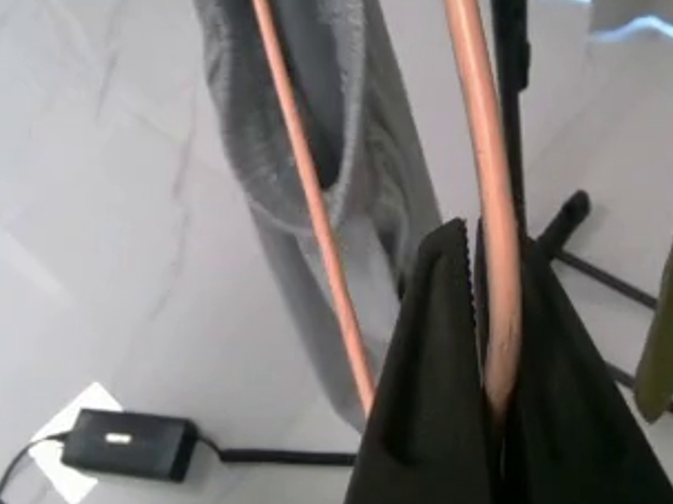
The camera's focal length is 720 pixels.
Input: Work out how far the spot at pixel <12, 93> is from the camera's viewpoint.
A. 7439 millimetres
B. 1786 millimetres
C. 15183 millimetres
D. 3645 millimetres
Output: B. 1786 millimetres
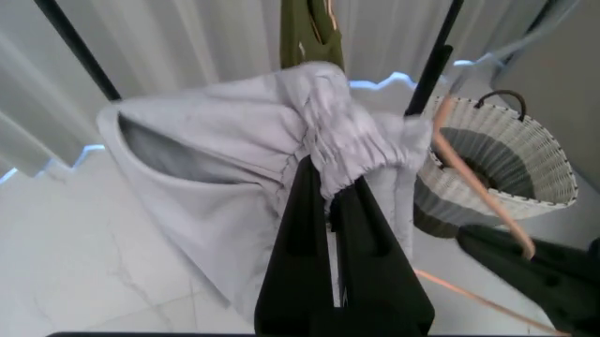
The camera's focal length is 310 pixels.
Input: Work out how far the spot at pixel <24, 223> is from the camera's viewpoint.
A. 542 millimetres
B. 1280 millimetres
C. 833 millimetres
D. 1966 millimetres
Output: B. 1280 millimetres
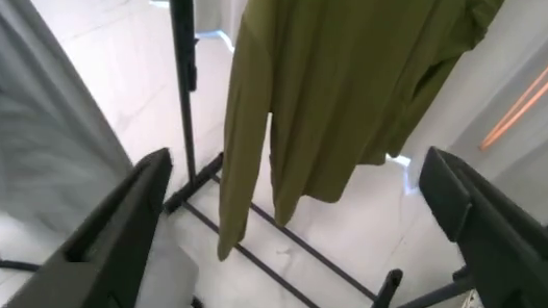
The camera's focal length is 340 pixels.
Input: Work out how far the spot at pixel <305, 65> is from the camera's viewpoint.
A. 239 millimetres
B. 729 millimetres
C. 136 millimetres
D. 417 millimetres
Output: D. 417 millimetres
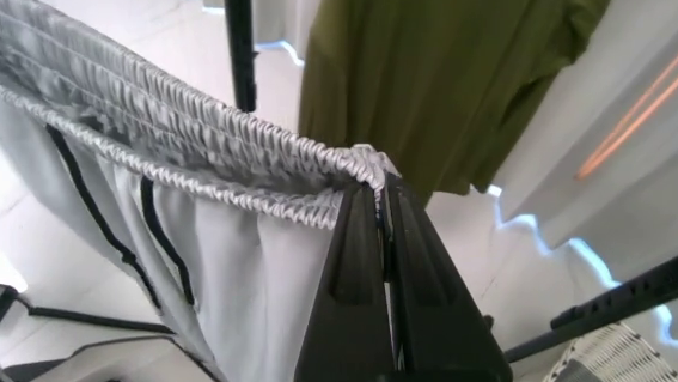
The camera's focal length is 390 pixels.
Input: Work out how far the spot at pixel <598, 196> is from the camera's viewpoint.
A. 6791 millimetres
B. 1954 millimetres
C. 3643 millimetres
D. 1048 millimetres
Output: D. 1048 millimetres
